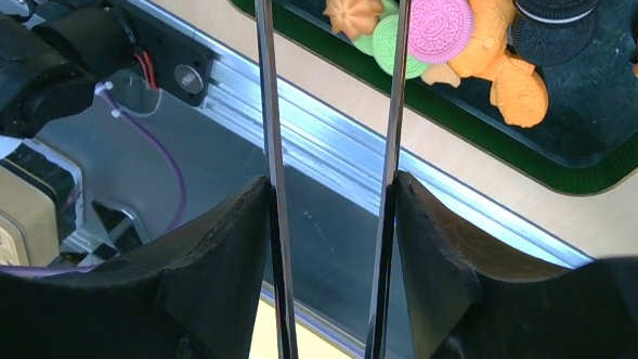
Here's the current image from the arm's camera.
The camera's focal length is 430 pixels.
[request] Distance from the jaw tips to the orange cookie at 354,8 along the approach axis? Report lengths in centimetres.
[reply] 15.5
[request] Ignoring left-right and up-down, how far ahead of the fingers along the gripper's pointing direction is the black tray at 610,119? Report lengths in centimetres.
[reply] 10.0
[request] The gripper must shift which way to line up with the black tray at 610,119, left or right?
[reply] right
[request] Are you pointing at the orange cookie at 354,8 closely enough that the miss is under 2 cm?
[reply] No
